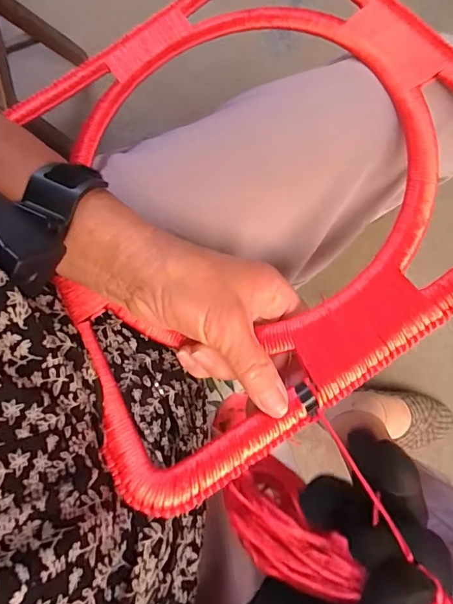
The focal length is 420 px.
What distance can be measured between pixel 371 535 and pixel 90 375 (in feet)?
0.536

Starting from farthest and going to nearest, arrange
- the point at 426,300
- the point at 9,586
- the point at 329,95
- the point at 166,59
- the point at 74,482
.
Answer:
the point at 166,59 > the point at 329,95 > the point at 426,300 > the point at 74,482 > the point at 9,586

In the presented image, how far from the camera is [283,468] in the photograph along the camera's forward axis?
29.1cm

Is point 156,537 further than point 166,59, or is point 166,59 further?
point 166,59

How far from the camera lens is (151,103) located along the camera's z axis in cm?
35.4

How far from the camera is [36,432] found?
0.213 metres

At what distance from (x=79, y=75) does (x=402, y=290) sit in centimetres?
31.4

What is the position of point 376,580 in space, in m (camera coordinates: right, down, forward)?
(0.066, 0.116, 0.205)

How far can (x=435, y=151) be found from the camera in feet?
0.831

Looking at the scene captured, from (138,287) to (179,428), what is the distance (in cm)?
9.5

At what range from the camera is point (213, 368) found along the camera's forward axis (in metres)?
0.265

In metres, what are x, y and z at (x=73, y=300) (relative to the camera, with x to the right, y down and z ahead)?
(-0.102, -0.005, 0.295)

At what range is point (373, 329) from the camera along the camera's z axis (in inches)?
10.13

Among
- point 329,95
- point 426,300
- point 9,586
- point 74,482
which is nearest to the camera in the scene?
point 9,586

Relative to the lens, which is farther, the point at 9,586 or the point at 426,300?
the point at 426,300

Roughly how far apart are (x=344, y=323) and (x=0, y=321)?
0.186 m

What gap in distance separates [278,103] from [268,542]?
277 mm

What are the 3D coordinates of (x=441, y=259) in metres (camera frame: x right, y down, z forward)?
(0.405, -0.085, 0.766)

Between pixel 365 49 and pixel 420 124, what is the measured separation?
0.241 ft

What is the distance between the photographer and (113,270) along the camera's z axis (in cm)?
25.7

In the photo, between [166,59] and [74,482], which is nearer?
[74,482]

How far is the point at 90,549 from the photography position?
21.9cm

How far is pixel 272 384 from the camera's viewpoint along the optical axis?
0.819ft
